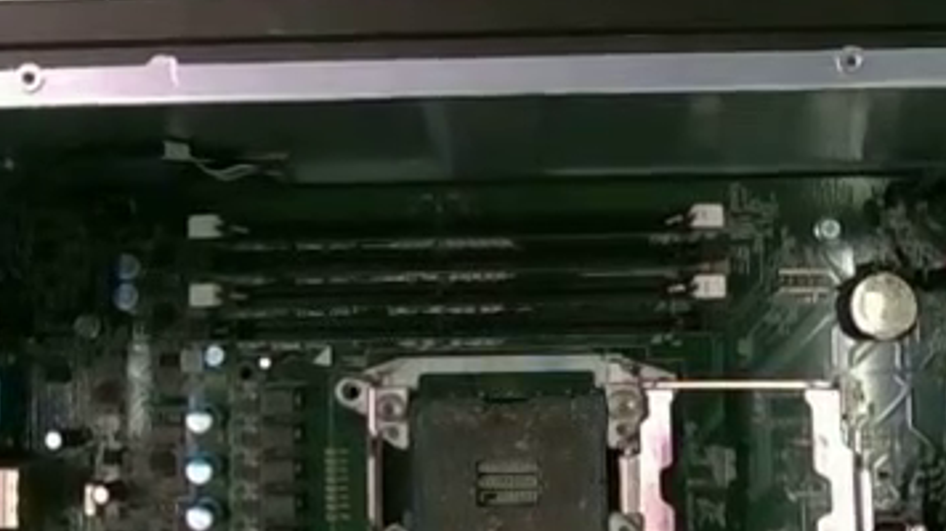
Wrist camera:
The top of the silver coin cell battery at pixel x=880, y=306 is 1 in above the tabletop.
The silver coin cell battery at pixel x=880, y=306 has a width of 1 in.
